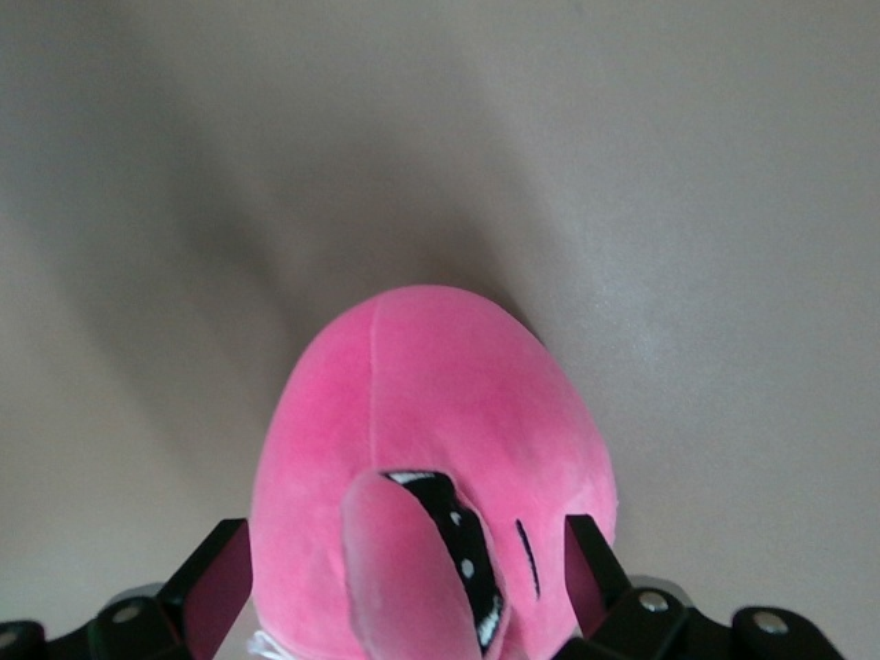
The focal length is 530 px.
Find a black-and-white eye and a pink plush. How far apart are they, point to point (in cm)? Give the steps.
Black-and-white eye: at (454, 543), depth ≈ 14.6 cm
Pink plush: at (433, 466), depth ≈ 16.5 cm
Difference across the image ≈ 1.8 cm
Depth difference = 16.5 - 14.6 = 1.9 cm
Straight-line distance = √(difference across the image² + depth difference²) = √(1.8² + 1.9²) = 2.6 cm
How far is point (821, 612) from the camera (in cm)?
28.7
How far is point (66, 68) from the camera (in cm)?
29.4
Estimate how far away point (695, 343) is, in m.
0.27
